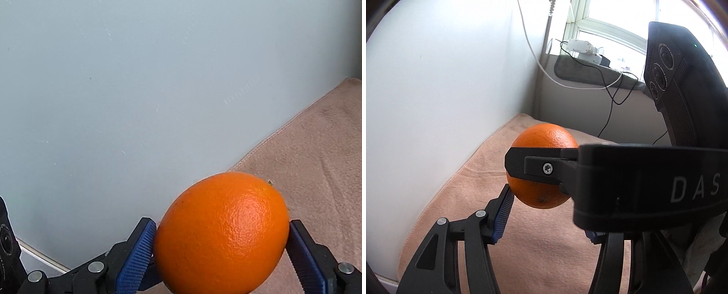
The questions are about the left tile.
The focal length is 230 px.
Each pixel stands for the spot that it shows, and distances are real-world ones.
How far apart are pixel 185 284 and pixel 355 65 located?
1.067ft

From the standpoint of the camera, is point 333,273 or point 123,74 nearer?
point 333,273

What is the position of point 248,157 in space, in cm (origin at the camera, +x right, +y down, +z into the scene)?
(6.9, 1.1, 22.1)

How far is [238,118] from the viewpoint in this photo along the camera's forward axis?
0.216 meters

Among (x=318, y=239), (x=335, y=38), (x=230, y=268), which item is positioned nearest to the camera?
(x=230, y=268)

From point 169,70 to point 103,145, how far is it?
0.275 feet

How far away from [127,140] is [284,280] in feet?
0.545

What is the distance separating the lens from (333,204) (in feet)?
0.443

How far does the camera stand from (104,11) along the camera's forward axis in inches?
5.50

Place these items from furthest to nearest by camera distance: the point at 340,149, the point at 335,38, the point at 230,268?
the point at 335,38 > the point at 340,149 > the point at 230,268

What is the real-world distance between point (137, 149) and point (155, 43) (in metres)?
0.092

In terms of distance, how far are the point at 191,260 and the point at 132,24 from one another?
6.30 inches

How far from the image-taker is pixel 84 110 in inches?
6.67

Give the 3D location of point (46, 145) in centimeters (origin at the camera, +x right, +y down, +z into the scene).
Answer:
(-11.7, -0.4, 17.0)

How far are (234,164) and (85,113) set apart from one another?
0.158 metres

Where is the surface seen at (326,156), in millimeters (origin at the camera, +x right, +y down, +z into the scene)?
(126, 6, 166)

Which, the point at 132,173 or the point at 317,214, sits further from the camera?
the point at 132,173

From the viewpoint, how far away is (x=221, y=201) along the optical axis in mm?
92

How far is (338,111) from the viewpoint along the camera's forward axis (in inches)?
7.40

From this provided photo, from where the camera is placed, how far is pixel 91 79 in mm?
161

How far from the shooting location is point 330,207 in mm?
135

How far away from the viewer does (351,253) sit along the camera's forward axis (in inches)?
4.04
